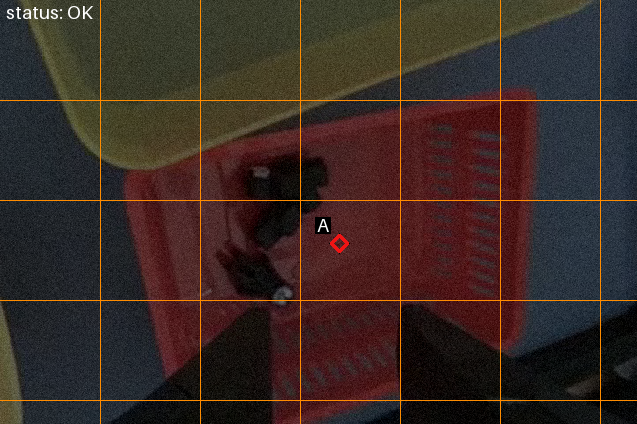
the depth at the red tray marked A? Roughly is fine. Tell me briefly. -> That's 0.27m.
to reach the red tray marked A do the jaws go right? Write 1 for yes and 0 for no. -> 1
